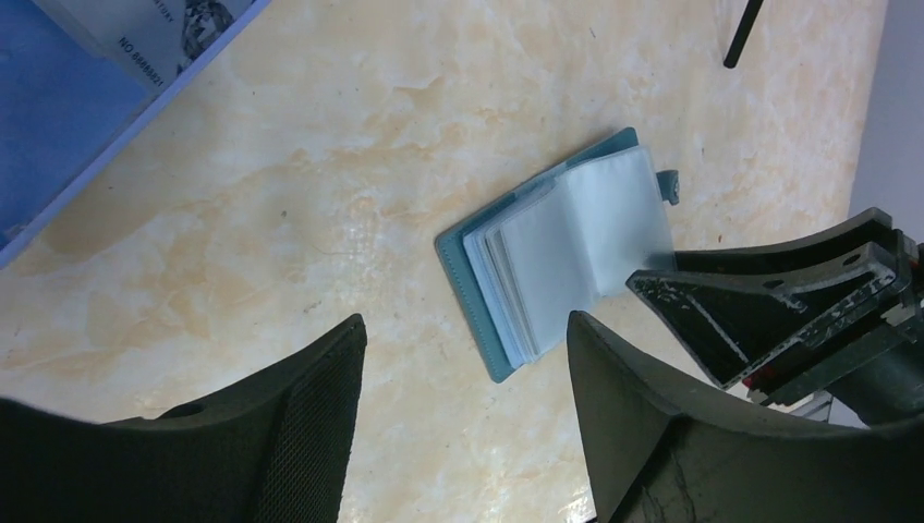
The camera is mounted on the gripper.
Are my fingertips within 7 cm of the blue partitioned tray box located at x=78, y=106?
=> nope
